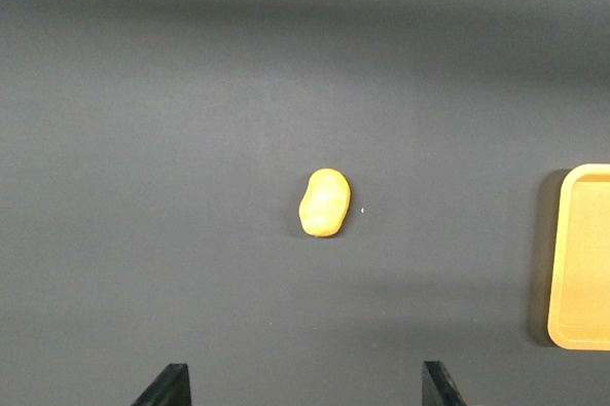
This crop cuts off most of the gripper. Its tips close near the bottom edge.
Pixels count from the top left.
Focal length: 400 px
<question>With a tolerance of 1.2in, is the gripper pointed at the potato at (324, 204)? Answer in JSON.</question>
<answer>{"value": false}</answer>
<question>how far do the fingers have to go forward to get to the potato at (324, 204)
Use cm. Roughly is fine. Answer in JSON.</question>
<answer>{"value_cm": 37}</answer>
